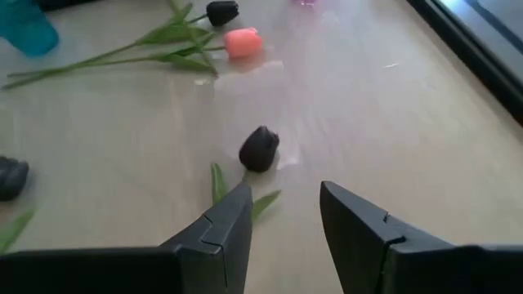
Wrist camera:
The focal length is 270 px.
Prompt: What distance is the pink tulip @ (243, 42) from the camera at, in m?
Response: About 0.337 metres.

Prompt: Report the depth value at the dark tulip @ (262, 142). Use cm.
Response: 26.0 centimetres or so.

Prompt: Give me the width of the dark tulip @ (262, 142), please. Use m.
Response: Probably around 0.033 metres.

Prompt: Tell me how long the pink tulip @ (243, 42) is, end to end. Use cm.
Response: Best guess, 5.0 centimetres.

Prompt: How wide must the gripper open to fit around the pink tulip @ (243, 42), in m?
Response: Something like 0.033 metres.

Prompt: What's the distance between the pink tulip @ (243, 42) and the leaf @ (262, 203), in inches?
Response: approx 8.1 inches

